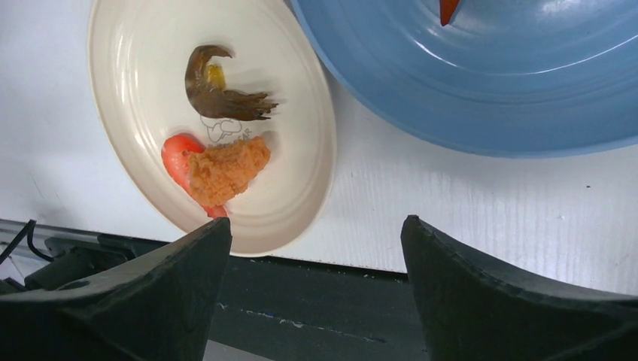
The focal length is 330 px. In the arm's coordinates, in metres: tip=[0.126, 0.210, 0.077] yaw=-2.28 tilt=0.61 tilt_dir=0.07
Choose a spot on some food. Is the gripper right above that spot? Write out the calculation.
Food: at (218, 101)
Going straight down, the gripper lands at: (364, 170)
Error right in the picture ≈ -0.093 m
Error up in the picture ≈ 0.038 m
Picture right, in the arm's axes = (cos(yaw), sin(yaw)) = (cos(-2.28), sin(-2.28)) = (-0.651, -0.759)
Picture up, in the arm's axes = (-sin(yaw), cos(yaw)) = (0.759, -0.651)
Move = error right · picture right + error up · picture up = -0.093 · (-0.651, -0.759) + 0.038 · (0.759, -0.651) = (0.089, 0.046) m
Goal = tip + move = (0.126, 0.210) + (0.089, 0.046) = (0.215, 0.256) m
Distance to move = √(0.089² + 0.046²) = 0.100 m
Lined up (within 0.02 m)? 0.100 ≥ 0.02, so no
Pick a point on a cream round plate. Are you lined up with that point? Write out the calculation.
Cream round plate: at (147, 33)
Going straight down, the gripper lands at: (364, 170)
Error right in the picture ≈ -0.159 m
Error up in the picture ≈ 0.077 m
Picture right, in the arm's axes = (cos(yaw), sin(yaw)) = (cos(-2.28), sin(-2.28)) = (-0.651, -0.759)
Picture up, in the arm's axes = (-sin(yaw), cos(yaw)) = (0.759, -0.651)
Move = error right · picture right + error up · picture up = -0.159 · (-0.651, -0.759) + 0.077 · (0.759, -0.651) = (0.162, 0.071) m
Goal = tip + move = (0.126, 0.210) + (0.162, 0.071) = (0.288, 0.281) m
Distance to move = √(0.162² + 0.071²) = 0.177 m
Lined up (within 0.02 m)? 0.177 ≥ 0.02, so no
